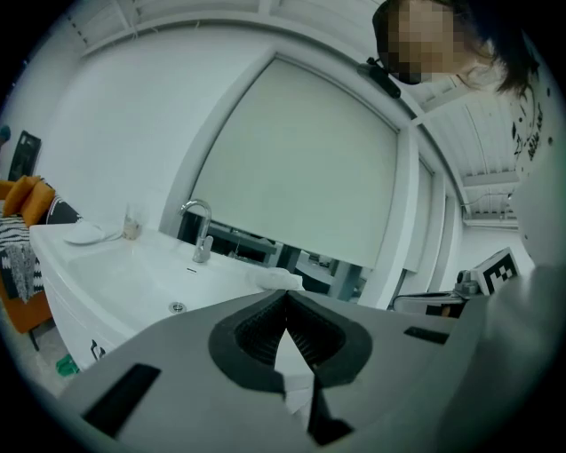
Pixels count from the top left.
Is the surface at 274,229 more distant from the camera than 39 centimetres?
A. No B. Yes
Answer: B. Yes
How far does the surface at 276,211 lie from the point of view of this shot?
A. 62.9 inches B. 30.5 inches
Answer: B. 30.5 inches
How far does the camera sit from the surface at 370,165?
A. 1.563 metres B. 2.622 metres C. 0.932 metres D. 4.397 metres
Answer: C. 0.932 metres
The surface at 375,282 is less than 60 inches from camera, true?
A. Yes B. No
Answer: A. Yes
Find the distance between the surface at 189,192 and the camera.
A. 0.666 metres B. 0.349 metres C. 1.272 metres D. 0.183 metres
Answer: A. 0.666 metres
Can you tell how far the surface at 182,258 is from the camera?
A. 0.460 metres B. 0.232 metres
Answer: A. 0.460 metres
